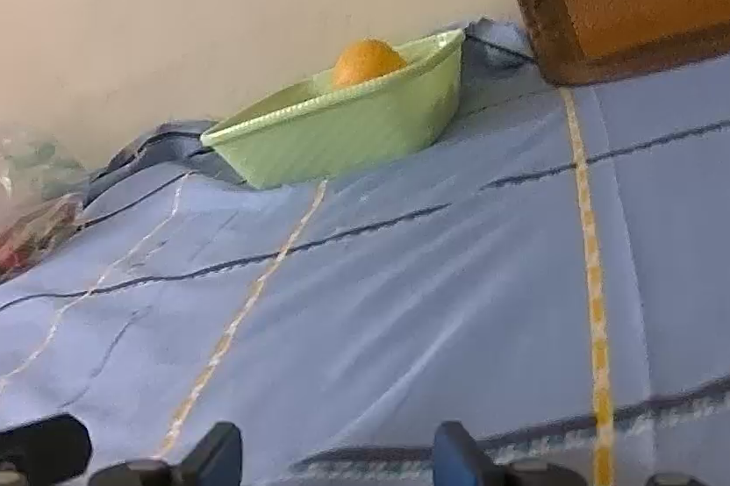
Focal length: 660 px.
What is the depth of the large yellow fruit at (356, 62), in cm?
48.7
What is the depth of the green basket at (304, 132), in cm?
43.1
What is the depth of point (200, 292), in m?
0.333
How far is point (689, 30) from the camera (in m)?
0.375
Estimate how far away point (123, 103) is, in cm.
61.6
